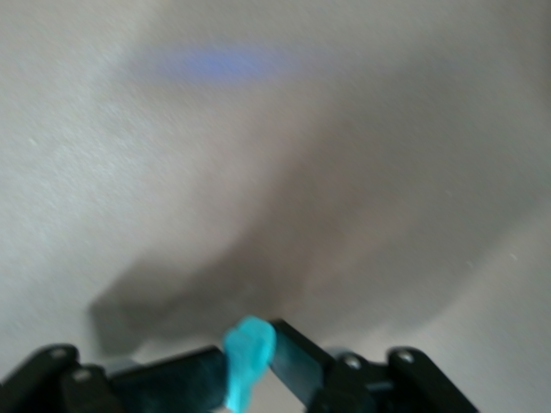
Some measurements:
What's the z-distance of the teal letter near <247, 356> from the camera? 0.122 m
